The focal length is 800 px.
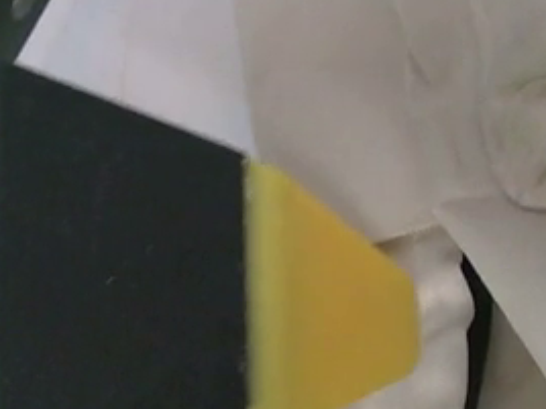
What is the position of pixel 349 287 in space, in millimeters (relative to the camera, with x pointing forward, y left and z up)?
(110, -11, -12)

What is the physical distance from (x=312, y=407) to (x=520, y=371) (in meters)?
0.10

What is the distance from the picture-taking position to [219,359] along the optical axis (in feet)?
0.30

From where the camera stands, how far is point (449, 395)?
7.34 inches

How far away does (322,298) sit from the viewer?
104 millimetres

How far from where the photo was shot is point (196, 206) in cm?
9.7

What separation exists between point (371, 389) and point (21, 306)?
51 millimetres

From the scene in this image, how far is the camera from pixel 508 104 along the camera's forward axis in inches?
7.58

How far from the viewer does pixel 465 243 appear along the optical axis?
19.1 cm

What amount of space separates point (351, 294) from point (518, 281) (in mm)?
83

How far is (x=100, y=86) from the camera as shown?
37.5cm

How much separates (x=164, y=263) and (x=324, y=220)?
2.5 centimetres

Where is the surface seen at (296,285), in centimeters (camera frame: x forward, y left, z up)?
(10.0, -0.3, -1.0)

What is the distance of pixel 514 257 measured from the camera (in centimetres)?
18.3

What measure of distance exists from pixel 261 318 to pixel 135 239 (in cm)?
1.8

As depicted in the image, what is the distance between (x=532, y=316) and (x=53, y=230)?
12.0 cm

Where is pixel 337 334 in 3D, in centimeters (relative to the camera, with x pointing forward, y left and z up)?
(10.6, -0.9, -1.8)

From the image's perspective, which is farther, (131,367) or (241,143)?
(241,143)

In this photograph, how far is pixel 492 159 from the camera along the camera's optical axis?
0.649 feet
